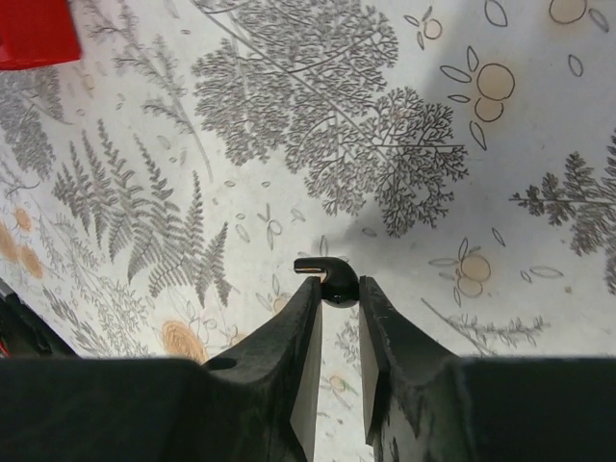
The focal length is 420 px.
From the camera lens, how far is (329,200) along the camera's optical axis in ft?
0.536

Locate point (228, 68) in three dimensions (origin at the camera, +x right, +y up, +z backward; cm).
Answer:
(-3.1, 6.5, -17.1)

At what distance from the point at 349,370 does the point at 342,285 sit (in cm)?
6.2

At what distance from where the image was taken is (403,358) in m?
0.075

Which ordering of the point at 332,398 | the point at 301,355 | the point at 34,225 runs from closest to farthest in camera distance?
the point at 301,355
the point at 332,398
the point at 34,225

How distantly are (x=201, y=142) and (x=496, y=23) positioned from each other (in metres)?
0.131

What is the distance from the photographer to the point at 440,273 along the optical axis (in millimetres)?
146

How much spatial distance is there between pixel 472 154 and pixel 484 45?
0.102 feet

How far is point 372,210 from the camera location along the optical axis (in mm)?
153

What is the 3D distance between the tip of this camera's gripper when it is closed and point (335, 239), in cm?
2.5

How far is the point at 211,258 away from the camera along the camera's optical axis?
218mm

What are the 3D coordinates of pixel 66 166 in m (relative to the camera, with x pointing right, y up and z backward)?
(-0.148, 0.039, -0.268)

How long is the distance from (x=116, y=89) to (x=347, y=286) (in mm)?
157

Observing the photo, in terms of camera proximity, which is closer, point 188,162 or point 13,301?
point 188,162

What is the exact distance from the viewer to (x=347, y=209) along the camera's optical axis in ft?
0.524

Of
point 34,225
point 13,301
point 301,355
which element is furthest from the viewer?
point 13,301

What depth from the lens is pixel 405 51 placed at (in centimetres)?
12.8

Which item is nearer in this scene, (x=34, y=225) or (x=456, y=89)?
(x=456, y=89)

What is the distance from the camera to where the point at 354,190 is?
15.5cm

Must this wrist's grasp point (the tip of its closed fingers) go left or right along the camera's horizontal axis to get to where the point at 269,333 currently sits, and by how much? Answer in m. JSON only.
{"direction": "left", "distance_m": 0.020}

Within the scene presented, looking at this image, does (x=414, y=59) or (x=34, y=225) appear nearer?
(x=414, y=59)

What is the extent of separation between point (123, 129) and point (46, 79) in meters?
0.067

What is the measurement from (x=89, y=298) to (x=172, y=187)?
150mm

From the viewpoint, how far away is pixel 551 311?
5.02 inches

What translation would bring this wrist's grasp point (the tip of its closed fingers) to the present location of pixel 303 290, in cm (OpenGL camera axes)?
(-1.3, 0.2, 2.0)

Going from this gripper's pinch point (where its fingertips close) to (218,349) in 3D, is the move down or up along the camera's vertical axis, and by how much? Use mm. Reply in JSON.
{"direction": "down", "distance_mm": 48}

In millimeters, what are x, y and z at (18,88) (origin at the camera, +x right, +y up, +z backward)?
(-176, 87, -268)
